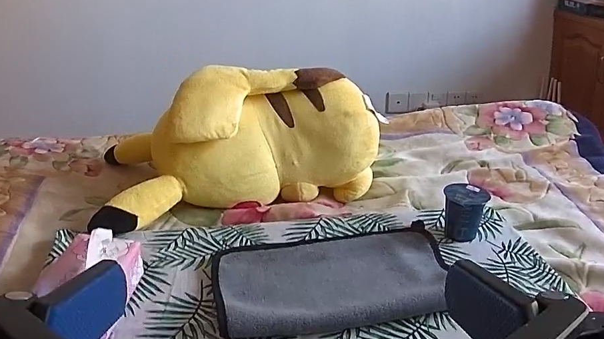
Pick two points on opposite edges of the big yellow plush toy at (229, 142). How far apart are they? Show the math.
Real span ≈ 22.2 cm
Edge pixels: (219, 66), (238, 202)
Apparent span = √((238 − 219)² + (202 − 66)²) = 137 px
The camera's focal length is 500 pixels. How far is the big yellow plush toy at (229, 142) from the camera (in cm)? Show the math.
Distance from the camera = focal length × real span / apparent span = 500 × 22.2 / 137 = 81.0 cm
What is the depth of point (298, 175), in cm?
81.5
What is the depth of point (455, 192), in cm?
66.8
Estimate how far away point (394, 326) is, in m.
0.51
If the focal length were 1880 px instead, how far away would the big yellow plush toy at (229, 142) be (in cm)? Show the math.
Distance from the camera = focal length × real span / apparent span = 1880 × 22.2 / 137 = 304.6 cm
